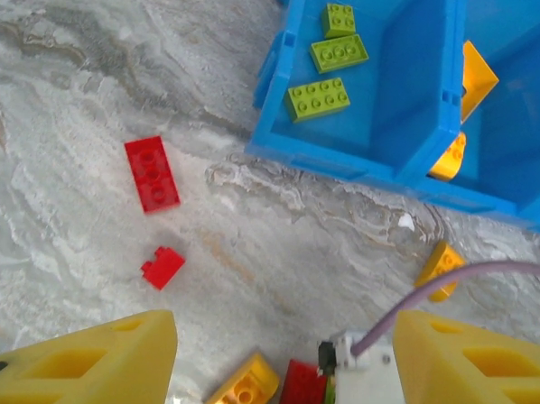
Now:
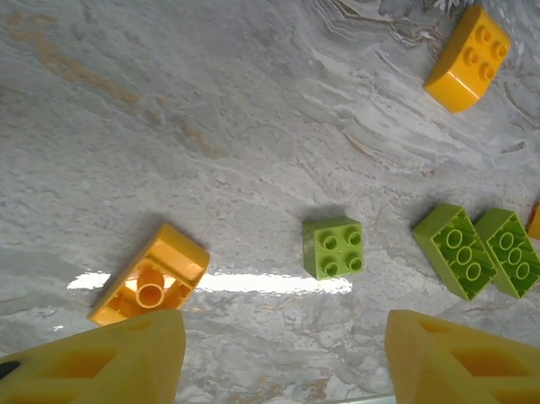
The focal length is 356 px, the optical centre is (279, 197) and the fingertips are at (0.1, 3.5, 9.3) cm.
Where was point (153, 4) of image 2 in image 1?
[271, 231]
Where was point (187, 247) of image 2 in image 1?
[268, 370]
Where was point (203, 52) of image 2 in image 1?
[291, 256]
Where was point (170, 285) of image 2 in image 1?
[257, 392]
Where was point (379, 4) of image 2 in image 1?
[387, 236]
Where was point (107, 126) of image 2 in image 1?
[236, 291]
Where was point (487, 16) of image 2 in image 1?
[450, 248]
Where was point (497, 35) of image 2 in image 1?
[456, 260]
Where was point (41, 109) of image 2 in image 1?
[207, 278]
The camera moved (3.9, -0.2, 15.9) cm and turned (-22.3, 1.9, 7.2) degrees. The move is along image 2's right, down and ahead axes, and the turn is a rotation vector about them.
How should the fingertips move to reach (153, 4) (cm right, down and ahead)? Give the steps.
Match in image 1: (271, 231)
Lens distortion: small
Corrected for the turn = (271, 231) rotated by (22.3, -1.9, -7.2) degrees = (254, 91)
Shift in x = 254 - 153 = 101 px
Pixels from centre = 254 - 279 = -25 px
Depth = (focal length * move right - pixels from centre * move ahead) / shift = (356 * 3.9 - (-25) * 15.9) / 101 = (1388.4 - (-397.5)) / 101 = 1785.9 / 101 = 17.7 cm
Right of the camera = (x - centre x) * depth / focal length = (153 - 279) * 17.7 / 356 = -6.3 cm
Down from the camera = (y - centre y) * depth / focal length = (4 - 197) * 17.7 / 356 = -9.6 cm
Offset = (right, down, depth) - fingertips = (-6.3, -9.6, 17.7) - (0.1, 3.5, 9.3) = (-6.4, -13.1, 8.4) cm
Would the fingertips close on that exact spot? no
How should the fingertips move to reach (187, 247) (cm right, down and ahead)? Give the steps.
Match in image 1: (268, 370)
Lens distortion: small
Corrected for the turn = (268, 370) rotated by (22.3, -1.9, -7.2) degrees = (269, 221)
Shift in x = 269 - 187 = 82 px
Pixels from centre = 269 - 279 = -10 px
Depth = (focal length * move right - pixels from centre * move ahead) / shift = (356 * 3.9 - (-10) * 15.9) / 82 = (1388.4 - (-159)) / 82 = 1547.4 / 82 = 18.9 cm
Right of the camera = (x - centre x) * depth / focal length = (187 - 279) * 18.9 / 356 = -4.9 cm
Down from the camera = (y - centre y) * depth / focal length = (247 - 197) * 18.9 / 356 = 2.7 cm
Offset = (right, down, depth) - fingertips = (-4.9, 2.7, 18.9) - (0.1, 3.5, 9.3) = (-5.0, -0.8, 9.6) cm
Would the fingertips close on that exact spot? no
